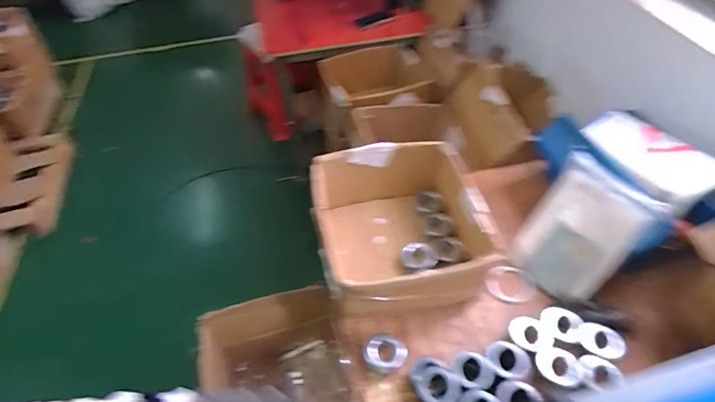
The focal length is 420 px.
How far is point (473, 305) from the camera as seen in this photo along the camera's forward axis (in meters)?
0.914

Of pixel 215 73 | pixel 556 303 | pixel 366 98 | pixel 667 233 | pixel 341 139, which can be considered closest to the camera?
pixel 667 233

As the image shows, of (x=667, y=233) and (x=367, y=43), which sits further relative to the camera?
(x=367, y=43)

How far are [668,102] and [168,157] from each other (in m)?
2.149

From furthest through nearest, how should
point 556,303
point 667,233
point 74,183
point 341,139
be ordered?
point 74,183 > point 341,139 > point 556,303 > point 667,233

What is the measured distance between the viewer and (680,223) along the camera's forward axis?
2.663ft

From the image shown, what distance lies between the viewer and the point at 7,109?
1.895 m

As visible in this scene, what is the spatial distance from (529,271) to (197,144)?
1.817 m

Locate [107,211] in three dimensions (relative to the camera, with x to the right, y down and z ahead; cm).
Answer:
(-122.7, 5.4, 205.9)

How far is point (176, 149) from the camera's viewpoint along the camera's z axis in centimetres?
216.4

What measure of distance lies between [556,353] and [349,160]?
0.580 m

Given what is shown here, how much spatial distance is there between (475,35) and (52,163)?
1.974 metres

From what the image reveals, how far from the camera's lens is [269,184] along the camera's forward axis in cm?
204.9

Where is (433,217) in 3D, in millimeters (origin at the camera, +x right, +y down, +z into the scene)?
(187, 41, 1028)

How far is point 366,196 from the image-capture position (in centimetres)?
105.8

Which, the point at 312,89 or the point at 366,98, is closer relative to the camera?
the point at 366,98

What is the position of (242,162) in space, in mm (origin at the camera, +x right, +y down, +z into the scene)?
(-570, -192, 2084)

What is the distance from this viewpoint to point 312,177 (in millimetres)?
883

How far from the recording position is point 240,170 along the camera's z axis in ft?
6.748

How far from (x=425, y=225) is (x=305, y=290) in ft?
1.084

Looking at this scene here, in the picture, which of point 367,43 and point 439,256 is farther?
point 367,43

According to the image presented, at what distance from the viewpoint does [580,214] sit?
865 millimetres

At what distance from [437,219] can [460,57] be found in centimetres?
62.1
